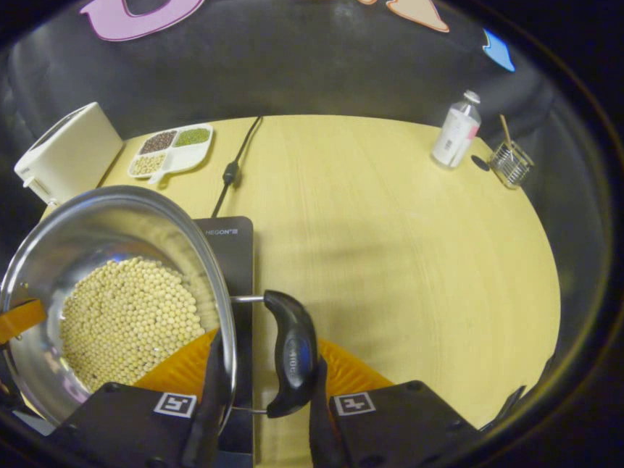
how about the table at [412, 264], is it farther than 20 centimetres from the camera
[A] Yes
[B] No

[A]

how about the cooktop at [232, 243], is it farther than 10 centimetres from the camera
[A] Yes
[B] No

[A]

how about the surface at [425, 177], is it farther than 80 centimetres from the camera
[A] No
[B] Yes

[A]

how about the pot at [116, 294], is it farther than 8.3 centimetres from the camera
[A] No
[B] Yes

[B]

how about the surface at [343, 117], is it farther than 19 centimetres from the camera
[A] No
[B] Yes

[B]

how about the surface at [374, 135], is it farther than 20 centimetres from the camera
[A] Yes
[B] No

[A]

Measure how far the cooktop at [232, 243] and the surface at [151, 389] are from each other.
[A] 8 centimetres
[B] 17 centimetres
[C] 72 centimetres
[D] 35 centimetres

[B]

